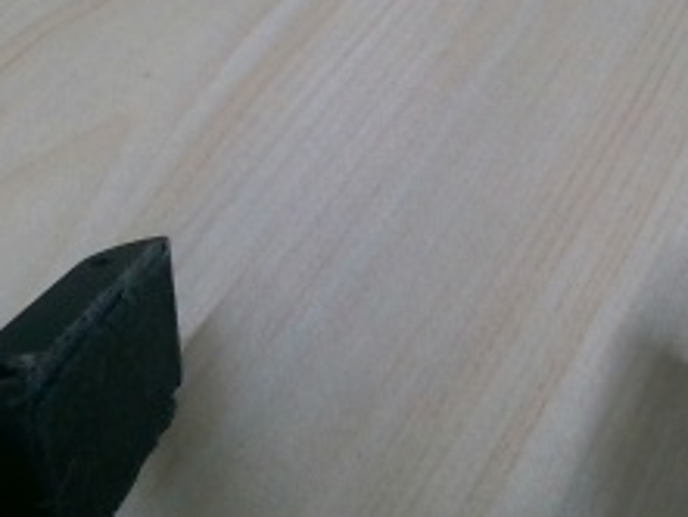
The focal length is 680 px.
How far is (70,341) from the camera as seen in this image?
6.8 cm

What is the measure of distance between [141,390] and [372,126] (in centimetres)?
6.5

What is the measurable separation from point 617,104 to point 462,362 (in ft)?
0.20

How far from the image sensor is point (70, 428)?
68 mm

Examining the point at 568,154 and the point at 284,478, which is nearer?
the point at 284,478

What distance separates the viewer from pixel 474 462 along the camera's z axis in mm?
97

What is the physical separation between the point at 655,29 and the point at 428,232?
0.07m

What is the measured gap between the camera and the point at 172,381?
0.10 m

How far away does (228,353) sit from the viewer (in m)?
0.11

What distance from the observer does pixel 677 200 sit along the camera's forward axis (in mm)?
114

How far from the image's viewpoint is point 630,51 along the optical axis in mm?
129

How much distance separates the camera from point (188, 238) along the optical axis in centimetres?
11.5

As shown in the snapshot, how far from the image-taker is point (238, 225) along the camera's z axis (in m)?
0.12

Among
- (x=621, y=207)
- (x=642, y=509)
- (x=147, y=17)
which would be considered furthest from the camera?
(x=147, y=17)

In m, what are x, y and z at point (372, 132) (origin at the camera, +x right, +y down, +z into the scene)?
(0.005, -0.023, 0.123)

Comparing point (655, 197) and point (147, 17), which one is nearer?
point (655, 197)

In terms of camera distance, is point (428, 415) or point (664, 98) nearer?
point (428, 415)

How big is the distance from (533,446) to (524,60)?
0.241ft

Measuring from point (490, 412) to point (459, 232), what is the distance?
0.03 m

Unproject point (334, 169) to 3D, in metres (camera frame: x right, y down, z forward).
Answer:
(-0.001, -0.016, 0.120)

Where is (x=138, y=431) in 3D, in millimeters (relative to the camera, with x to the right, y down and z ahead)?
(-24, 20, 80)

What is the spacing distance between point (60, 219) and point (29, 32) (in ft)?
0.15

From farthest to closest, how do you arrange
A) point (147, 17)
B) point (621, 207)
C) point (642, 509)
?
1. point (147, 17)
2. point (621, 207)
3. point (642, 509)
